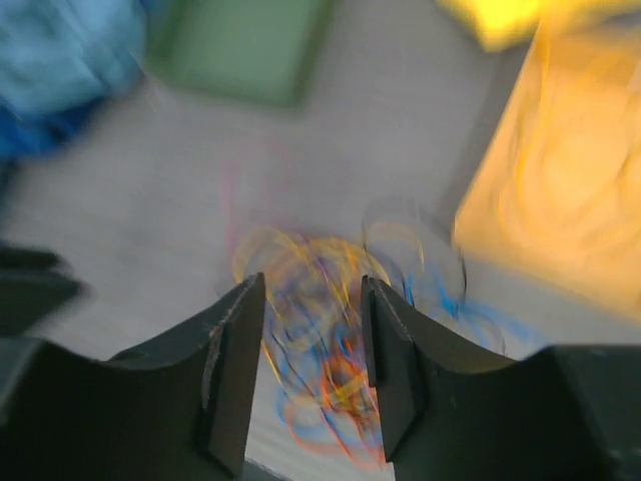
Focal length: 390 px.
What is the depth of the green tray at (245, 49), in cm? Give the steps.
Actual span: about 19.2 cm
Edge pixels: (148, 52), (316, 52)
Span in the image = 316 - 148 = 168 px
Distance = focal length * actual span / span in the image = 390 * 19.2 / 168 = 44.6 cm
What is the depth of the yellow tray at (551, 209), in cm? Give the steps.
Actual span: about 21.4 cm
Edge pixels: (547, 35), (547, 281)
Span in the image = 281 - 35 = 246 px
Distance = focal length * actual span / span in the image = 390 * 21.4 / 246 = 33.9 cm
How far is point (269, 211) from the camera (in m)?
0.430
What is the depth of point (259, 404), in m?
0.393
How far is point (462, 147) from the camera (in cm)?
39.6
